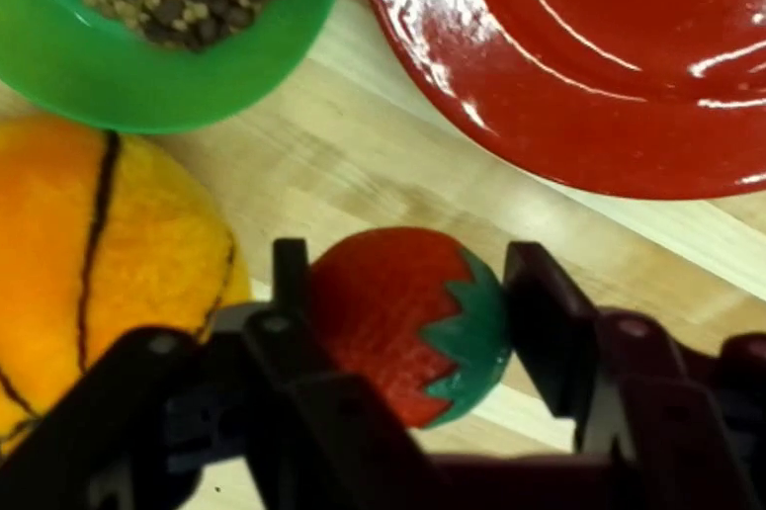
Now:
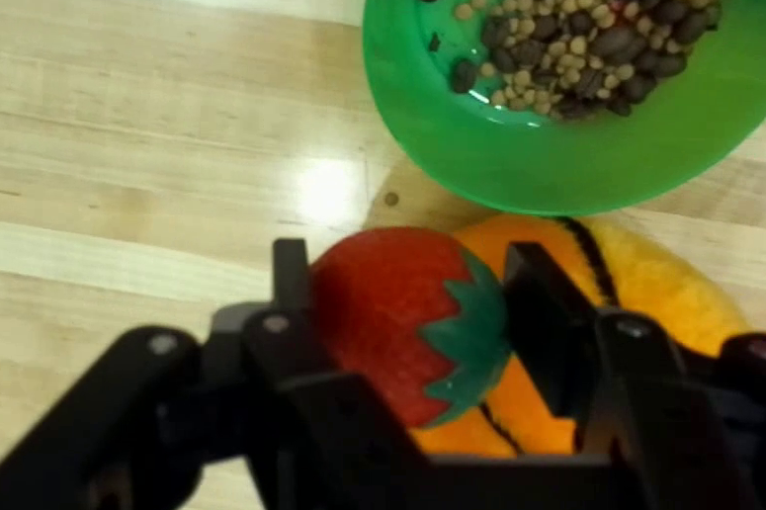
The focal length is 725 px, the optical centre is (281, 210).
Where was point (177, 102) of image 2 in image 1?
out of view
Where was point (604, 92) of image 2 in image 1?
[181, 24]
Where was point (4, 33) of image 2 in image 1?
out of view
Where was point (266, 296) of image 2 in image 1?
out of view
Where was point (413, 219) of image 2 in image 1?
out of view
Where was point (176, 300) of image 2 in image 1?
out of view
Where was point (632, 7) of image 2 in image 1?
out of view
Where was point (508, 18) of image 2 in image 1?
out of view
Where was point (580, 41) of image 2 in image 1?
out of view
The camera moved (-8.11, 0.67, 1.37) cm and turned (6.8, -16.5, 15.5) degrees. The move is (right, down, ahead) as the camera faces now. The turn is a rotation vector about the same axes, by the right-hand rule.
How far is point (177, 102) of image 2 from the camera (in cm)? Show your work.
Match in image 1: out of view, so can't triangulate
Estimated depth ≈ 27.4 cm
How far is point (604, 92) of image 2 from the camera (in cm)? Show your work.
Match in image 1: (181, 24)
Lens distortion: small
Corrected for the turn = (181, 24) rotated by (-6.8, 16.5, -15.5) degrees = (355, 118)
Disparity in x = 355 - 604 = -249 px
Pixels from centre = 355 - 281 = 74 px
Depth = (focal length · move right - pixels from centre · move ahead) / disparity = (725 · (-8.11) - 74 · 1.37) / (-249) = (-5879.75 - 101.38) / (-249) = -5981.13 / (-249) = 24.0 cm
